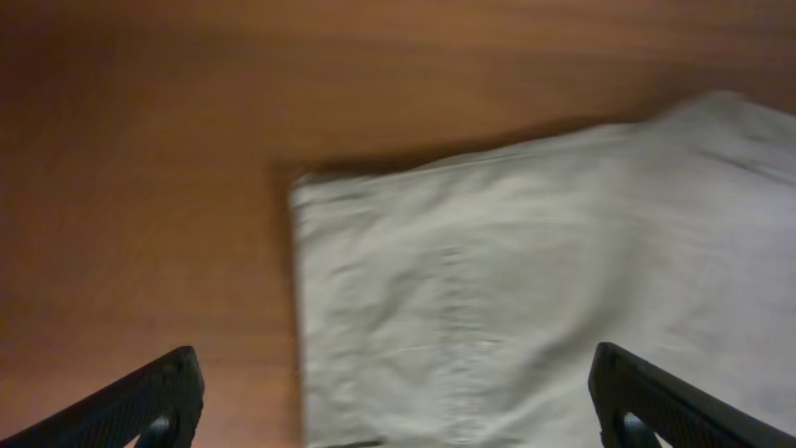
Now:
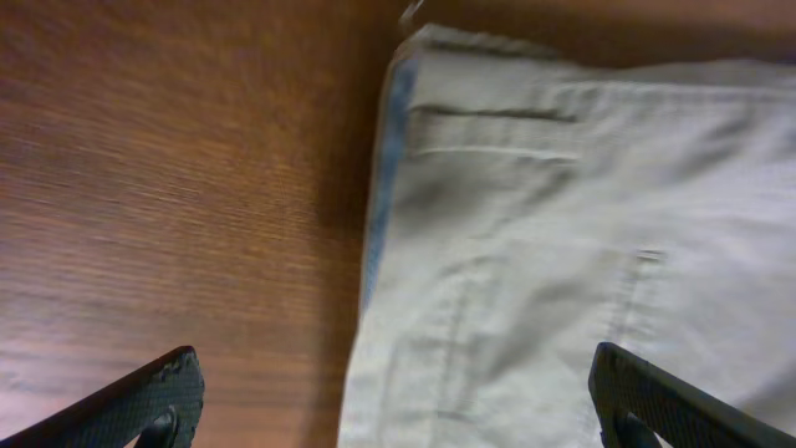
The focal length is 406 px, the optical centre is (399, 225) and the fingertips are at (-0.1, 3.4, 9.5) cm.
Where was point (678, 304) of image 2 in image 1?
[480, 274]
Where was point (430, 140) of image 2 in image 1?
[306, 215]
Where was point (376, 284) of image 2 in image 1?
[305, 288]
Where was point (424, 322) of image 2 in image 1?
[334, 301]
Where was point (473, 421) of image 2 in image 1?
[372, 354]
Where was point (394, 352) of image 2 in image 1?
[324, 320]
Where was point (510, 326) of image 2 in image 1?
[382, 298]
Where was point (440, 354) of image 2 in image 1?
[346, 317]
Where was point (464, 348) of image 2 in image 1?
[359, 313]
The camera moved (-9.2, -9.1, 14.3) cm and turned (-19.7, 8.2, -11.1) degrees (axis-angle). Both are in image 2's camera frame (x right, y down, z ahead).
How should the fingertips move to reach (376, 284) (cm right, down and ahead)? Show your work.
Same point in image 1: (305, 288)
Lens distortion: small
With the camera's turn undone = (305, 288) rotated by (19.7, -8.2, 11.1) degrees = (242, 121)
Parallax in y = 121 - 284 = -163 px
Pixels from centre = 121 - 225 = -104 px
Depth = (focal length × move down - pixels from centre × move ahead) / parallax = (406 × (-9.1) - (-104) × 14.3) / (-163) = (-3694.6 - (-1487.2)) / (-163) = -2207.4 / (-163) = 13.5 cm
Right of the camera = (x - centre x) × depth / focal length = (376 - 399) × 13.5 / 406 = -0.8 cm
Down from the camera = (y - centre y) × depth / focal length = (284 - 225) × 13.5 / 406 = 2.0 cm
Offset = (right, down, depth) - fingertips = (-0.8, 2.0, 13.5) - (-0.1, 3.4, 9.5) = (-0.7, -1.4, 4.0) cm
Would the fingertips close on that exact spot? no
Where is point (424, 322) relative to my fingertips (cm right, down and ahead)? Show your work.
Same point in image 1: (334, 301)
Lens distortion: small
With the camera's turn undone = (334, 301) rotated by (19.7, -8.2, 11.1) degrees = (272, 140)
Parallax in y = 140 - 322 = -182 px
Pixels from centre = 140 - 225 = -85 px
Depth = (focal length × move down - pixels from centre × move ahead) / parallax = (406 × (-9.1) - (-85) × 14.3) / (-182) = (-3694.6 - (-1215.5)) / (-182) = -2479.1 / (-182) = 13.6 cm
Right of the camera = (x - centre x) × depth / focal length = (424 - 399) × 13.6 / 406 = 0.8 cm
Down from the camera = (y - centre y) × depth / focal length = (322 - 225) × 13.6 / 406 = 3.2 cm
Offset = (right, down, depth) - fingertips = (0.8, 3.2, 13.6) - (-0.1, 3.4, 9.5) = (0.9, -0.2, 4.1) cm
Would the fingertips close on that exact spot? no
